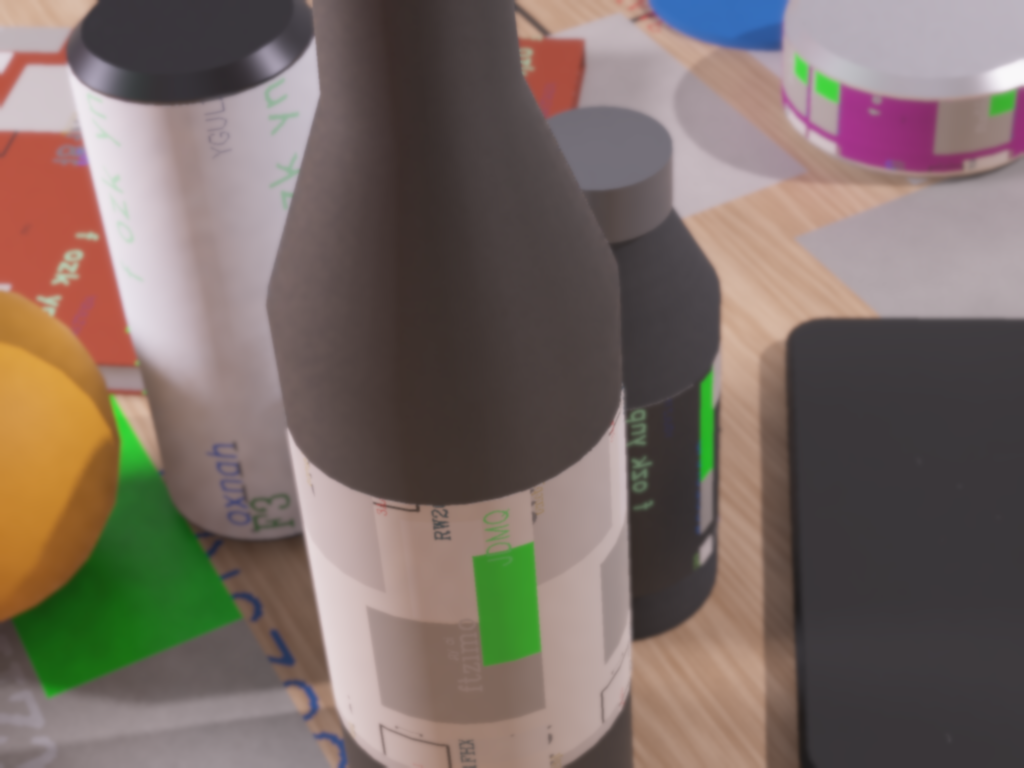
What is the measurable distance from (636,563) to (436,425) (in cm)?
13.3

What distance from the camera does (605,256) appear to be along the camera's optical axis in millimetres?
328

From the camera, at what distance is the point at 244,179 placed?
414mm

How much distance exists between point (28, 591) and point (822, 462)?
19.1 centimetres

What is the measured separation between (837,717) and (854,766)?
0.013 meters

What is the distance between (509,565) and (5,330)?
157mm

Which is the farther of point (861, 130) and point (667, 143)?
point (861, 130)

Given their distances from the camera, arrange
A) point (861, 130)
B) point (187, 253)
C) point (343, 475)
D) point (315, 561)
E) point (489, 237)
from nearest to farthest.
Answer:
point (489, 237)
point (343, 475)
point (315, 561)
point (187, 253)
point (861, 130)

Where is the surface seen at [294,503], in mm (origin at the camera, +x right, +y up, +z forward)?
(-52, -29, 474)

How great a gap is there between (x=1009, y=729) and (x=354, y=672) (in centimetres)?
14.5

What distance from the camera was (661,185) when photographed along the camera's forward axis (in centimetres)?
39.0

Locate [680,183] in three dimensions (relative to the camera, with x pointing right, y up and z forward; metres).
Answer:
(0.050, 0.060, 0.591)

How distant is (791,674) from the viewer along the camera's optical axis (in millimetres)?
444

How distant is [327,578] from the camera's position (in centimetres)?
35.6

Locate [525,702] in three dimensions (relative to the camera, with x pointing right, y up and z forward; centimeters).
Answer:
(0.2, -5.8, 36.2)

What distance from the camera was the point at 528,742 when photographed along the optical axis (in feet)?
1.211

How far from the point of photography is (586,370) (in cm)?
32.3

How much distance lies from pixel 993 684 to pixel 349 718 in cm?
14.3

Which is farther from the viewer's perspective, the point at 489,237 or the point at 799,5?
the point at 799,5

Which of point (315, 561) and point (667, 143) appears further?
point (667, 143)

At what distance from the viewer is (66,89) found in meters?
0.630

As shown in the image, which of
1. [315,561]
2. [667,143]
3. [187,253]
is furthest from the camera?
[187,253]

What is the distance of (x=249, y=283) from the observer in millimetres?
430
